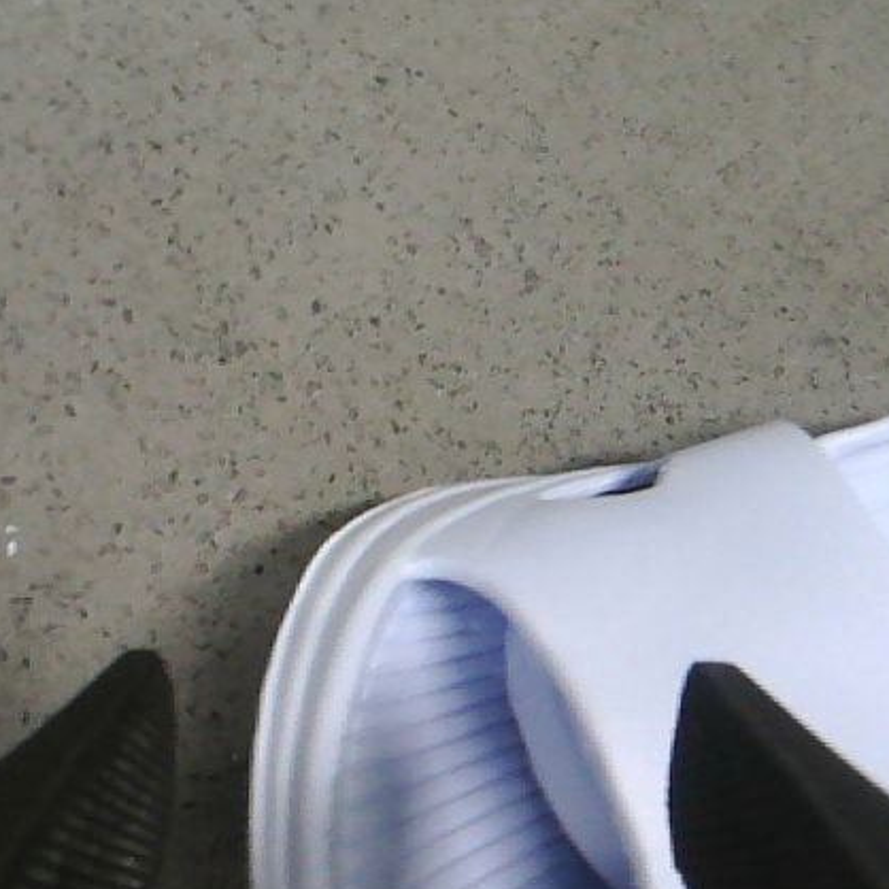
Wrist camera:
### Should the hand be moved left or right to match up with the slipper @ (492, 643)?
right

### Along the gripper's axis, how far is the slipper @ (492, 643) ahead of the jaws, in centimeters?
about 5.5 cm

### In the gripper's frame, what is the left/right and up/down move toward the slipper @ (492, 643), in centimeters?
right 1.1 cm, then down 2.3 cm

